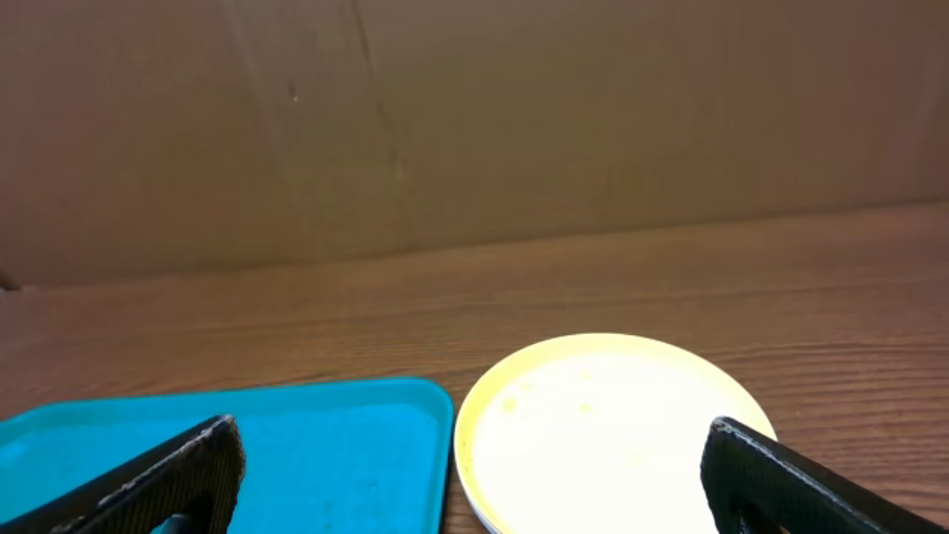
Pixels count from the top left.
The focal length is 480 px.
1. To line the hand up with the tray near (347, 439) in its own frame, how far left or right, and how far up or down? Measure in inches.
3.6 inches left; 7.6 inches down.
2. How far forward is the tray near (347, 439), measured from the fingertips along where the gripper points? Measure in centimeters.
19.6 centimeters.
